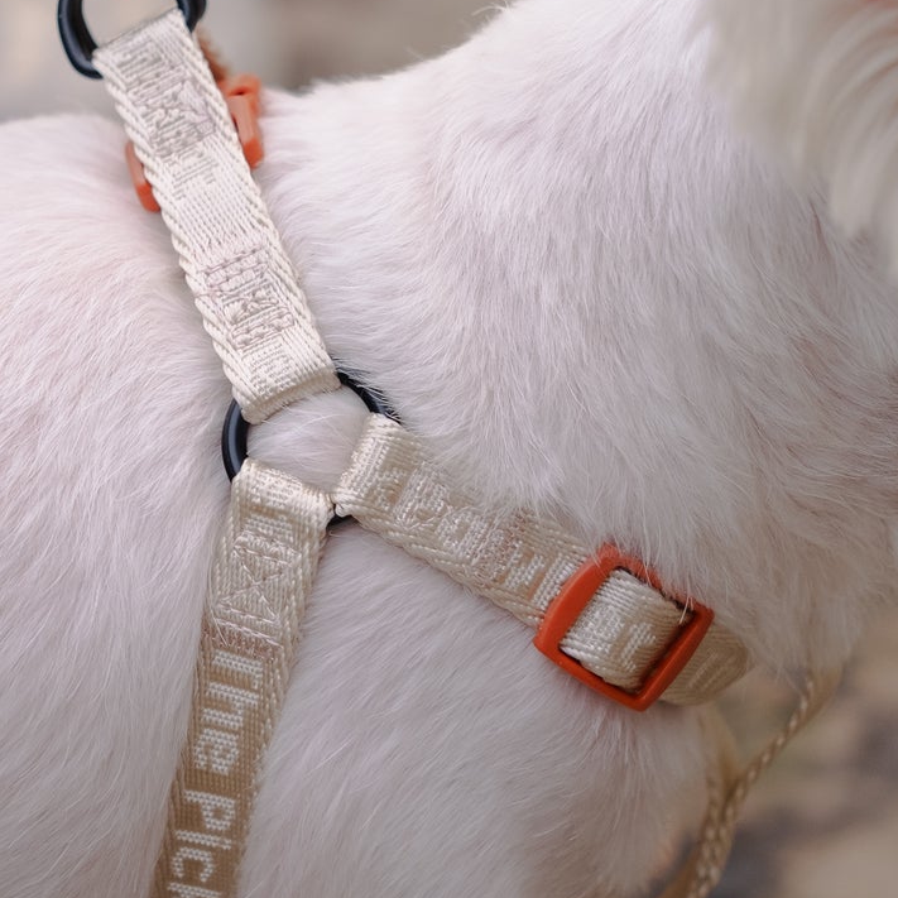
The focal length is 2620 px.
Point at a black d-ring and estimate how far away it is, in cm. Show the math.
Pixel: (240, 430)
Opposite edges: (219, 451), (387, 402)
Apparent size = sqrt((387 - 219)^2 + (451 - 402)^2) = 175 px
Physical size ≈ 2.8 cm
Distance from the camera = focal length * physical size / apparent size = 2620 * 2.8 / 175 = 41.9 cm
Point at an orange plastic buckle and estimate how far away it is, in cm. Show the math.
Pixel: (584, 596)
Opposite edges: (556, 595), (685, 666)
Apparent size = sqrt((685 - 556)^2 + (666 - 595)^2) = 147 px
Physical size ≈ 2.3 cm
Distance from the camera = focal length * physical size / apparent size = 2620 * 2.3 / 147 = 41.0 cm
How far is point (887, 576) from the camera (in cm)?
43.3
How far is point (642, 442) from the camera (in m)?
0.411
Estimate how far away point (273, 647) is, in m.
0.411
